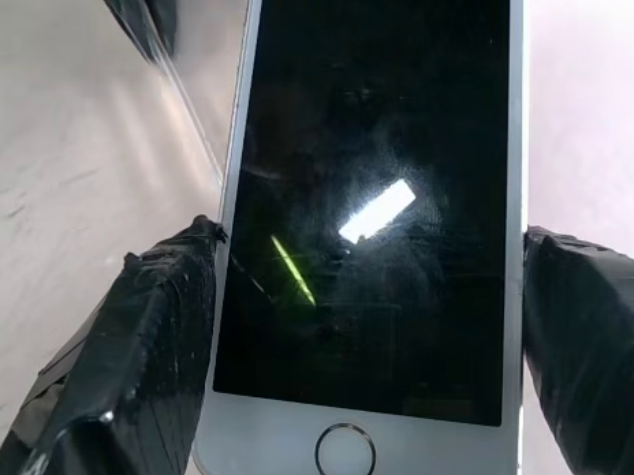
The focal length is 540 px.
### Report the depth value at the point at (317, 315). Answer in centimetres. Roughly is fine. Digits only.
9

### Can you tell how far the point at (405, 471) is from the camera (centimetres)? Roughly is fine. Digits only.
9

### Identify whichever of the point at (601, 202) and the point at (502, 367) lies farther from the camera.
point at (601, 202)

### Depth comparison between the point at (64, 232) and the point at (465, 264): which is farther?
point at (64, 232)

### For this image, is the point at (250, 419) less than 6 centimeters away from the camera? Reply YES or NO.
NO

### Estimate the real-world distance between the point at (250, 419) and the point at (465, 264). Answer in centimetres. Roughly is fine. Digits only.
5

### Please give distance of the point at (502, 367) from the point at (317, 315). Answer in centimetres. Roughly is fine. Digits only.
3

